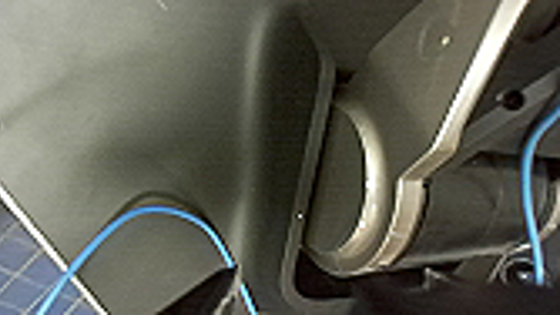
Say whether point 202,28 is located less than 15 cm from the camera that shot this. True or false?
false
Which one is closer to the lens, point 212,159 or point 377,192, in this image?
point 377,192
Camera-to-point 497,209 range in cm? Digits only.
18.1
which is nearer, point 320,98 or point 410,185
point 410,185
